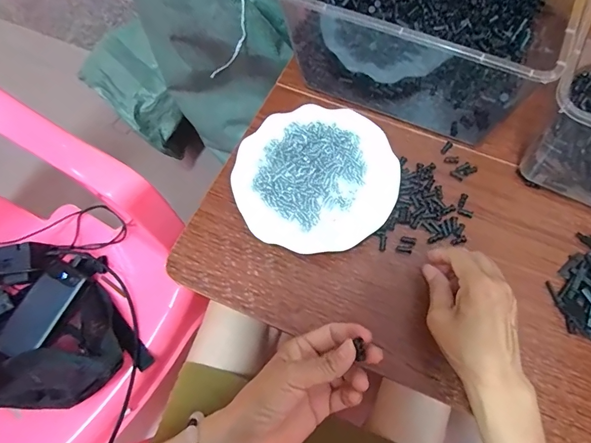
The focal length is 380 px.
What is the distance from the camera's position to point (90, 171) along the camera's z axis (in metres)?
0.592

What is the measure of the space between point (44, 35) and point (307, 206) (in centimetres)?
118.5

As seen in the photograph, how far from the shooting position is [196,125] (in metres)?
0.838

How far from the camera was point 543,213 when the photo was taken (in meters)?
0.408

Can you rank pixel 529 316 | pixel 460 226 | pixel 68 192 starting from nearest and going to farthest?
pixel 529 316 → pixel 460 226 → pixel 68 192

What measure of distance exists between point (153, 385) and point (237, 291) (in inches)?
12.60

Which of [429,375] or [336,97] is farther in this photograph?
[336,97]

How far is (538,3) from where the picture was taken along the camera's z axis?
45.0 cm

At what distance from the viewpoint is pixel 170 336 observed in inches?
24.67

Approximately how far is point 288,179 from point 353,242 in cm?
10.7

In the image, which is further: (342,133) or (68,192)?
(68,192)

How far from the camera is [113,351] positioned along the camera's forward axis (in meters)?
0.563

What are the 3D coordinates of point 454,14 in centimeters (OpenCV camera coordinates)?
(19.8, -25.7, 45.7)

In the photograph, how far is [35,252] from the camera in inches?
25.21

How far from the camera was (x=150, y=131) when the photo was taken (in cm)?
86.2

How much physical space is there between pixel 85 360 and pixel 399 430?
0.427 meters

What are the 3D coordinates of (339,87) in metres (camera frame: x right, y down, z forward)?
(0.057, -0.170, 0.481)

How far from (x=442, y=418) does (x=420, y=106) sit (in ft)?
1.233

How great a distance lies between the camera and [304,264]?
0.420 meters

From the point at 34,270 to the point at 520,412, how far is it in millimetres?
681

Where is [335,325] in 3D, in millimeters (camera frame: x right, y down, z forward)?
(37, 94, 344)

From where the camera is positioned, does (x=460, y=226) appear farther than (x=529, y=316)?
Yes

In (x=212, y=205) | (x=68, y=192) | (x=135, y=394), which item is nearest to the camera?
(x=212, y=205)
